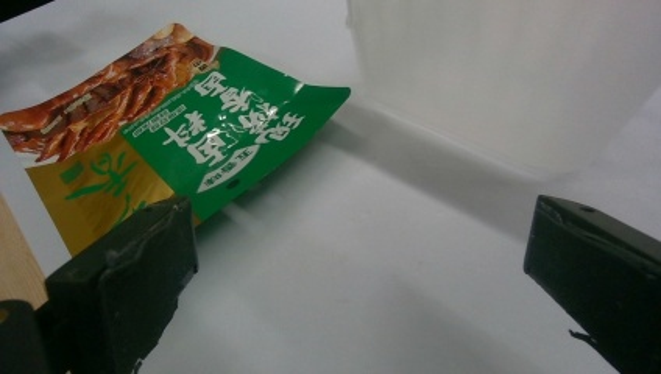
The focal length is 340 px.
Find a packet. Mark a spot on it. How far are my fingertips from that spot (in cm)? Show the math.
Where the fingertips would meet: pixel (356, 206), depth ≈ 11.2 cm
Packet: pixel (186, 120), depth ≈ 21.5 cm
Forward = object depth − fingertip depth = 21.5 − 11.2 = 10.3 cm
Right of the fingertips ≈ -10.0 cm
Down from the fingertips ≈ -4.9 cm
Total distance = √(forward² + right² + down²) = √(10.3² + (-10.0)² + (-4.9)²) = 15.2 cm
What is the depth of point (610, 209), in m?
0.15
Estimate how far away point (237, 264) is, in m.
0.17
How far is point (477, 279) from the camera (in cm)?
14.4
